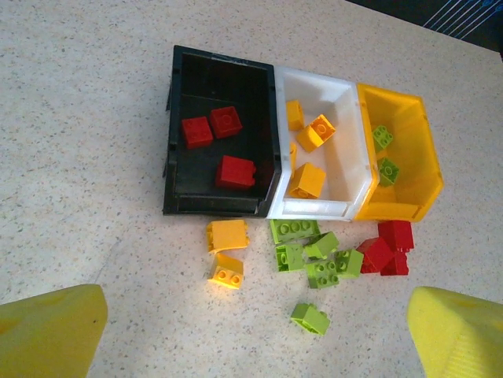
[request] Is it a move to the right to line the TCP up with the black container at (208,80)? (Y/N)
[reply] N
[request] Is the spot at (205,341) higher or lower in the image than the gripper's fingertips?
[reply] The spot at (205,341) is lower in the image.
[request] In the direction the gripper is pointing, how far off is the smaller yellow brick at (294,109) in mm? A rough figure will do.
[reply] 362 mm in the pointing direction.
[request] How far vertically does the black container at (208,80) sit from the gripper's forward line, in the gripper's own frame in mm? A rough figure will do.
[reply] Around 19 mm up, I think.
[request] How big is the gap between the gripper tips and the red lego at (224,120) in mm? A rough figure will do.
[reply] 331 mm, roughly.
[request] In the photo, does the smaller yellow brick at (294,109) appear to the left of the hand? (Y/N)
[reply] N
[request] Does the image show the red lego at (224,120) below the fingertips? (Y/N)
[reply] N.
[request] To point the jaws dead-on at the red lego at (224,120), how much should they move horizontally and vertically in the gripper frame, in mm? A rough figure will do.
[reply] Go 43 mm left and 29 mm down.
